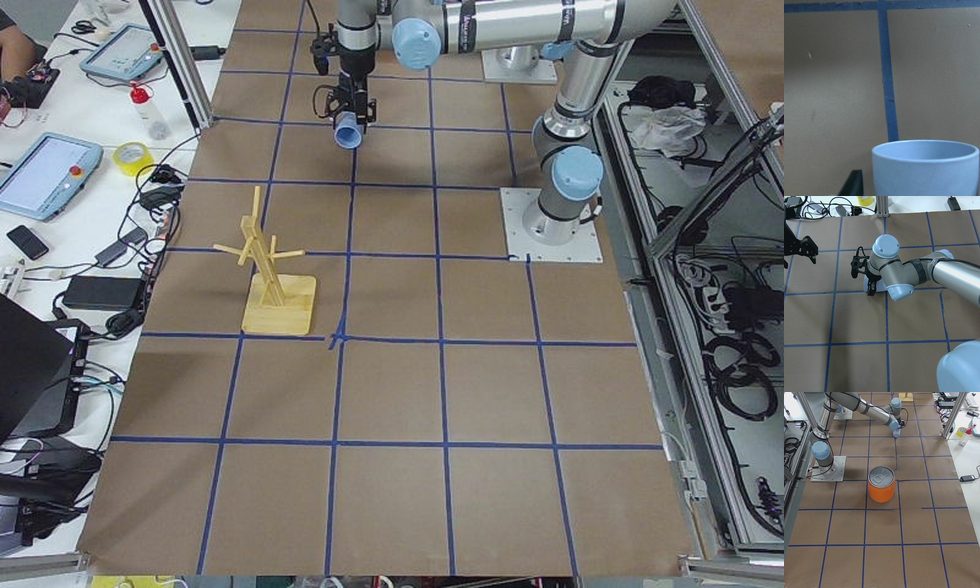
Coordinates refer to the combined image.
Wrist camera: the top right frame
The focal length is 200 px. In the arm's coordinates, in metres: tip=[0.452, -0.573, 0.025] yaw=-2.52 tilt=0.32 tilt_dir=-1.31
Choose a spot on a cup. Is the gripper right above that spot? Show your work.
Cup: at (925, 169)
Going straight down, the gripper lands at: (921, 173)
Error right in the picture: about -0.001 m
Error up in the picture: about 0.006 m
Picture right, in the arm's axes = (cos(yaw), sin(yaw)) = (cos(-2.52), sin(-2.52)) = (-0.813, -0.582)
Picture up, in the arm's axes = (-sin(yaw), cos(yaw)) = (0.582, -0.813)
Move = error right * picture right + error up * picture up = -0.001 * (-0.813, -0.582) + 0.006 * (0.582, -0.813) = (0.004, -0.004) m
New position = tip + move = (0.452, -0.573) + (0.004, -0.004) = (0.456, -0.577) m
Distance to move = sqrt(0.004^2 + (-0.004)^2) = 0.006 m
Lined up (within 0.02 m)? 0.006 < 0.02, so yes
